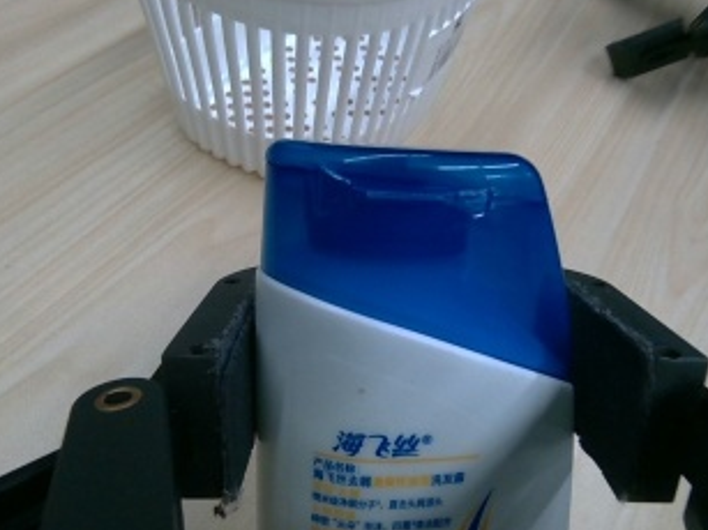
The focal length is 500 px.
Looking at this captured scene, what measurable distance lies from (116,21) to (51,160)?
0.10 m

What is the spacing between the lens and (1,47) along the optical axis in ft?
0.83

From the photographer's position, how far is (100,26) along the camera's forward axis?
269 mm

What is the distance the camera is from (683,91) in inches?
12.28

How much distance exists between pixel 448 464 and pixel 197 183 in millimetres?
190

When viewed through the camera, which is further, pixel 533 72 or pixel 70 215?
pixel 533 72

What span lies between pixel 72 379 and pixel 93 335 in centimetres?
1.7

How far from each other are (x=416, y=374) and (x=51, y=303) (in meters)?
0.17

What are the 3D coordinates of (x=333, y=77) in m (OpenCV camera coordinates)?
(-0.007, -0.068, 0.183)

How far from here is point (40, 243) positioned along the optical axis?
0.20 m

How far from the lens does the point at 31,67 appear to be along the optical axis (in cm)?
24.8

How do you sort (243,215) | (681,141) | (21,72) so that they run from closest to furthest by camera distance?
(243,215) → (21,72) → (681,141)

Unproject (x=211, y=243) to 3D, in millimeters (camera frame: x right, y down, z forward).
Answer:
(-60, -9, 214)

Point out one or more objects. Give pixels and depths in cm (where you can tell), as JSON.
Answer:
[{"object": "white slotted basket", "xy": [303, 72], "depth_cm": 17.3}, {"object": "blue cap", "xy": [416, 252]}]

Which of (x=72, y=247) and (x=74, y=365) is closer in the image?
(x=74, y=365)

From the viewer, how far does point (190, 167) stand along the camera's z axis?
0.23 meters

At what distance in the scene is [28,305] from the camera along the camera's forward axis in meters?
0.19

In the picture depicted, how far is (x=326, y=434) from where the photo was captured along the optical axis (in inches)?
2.79
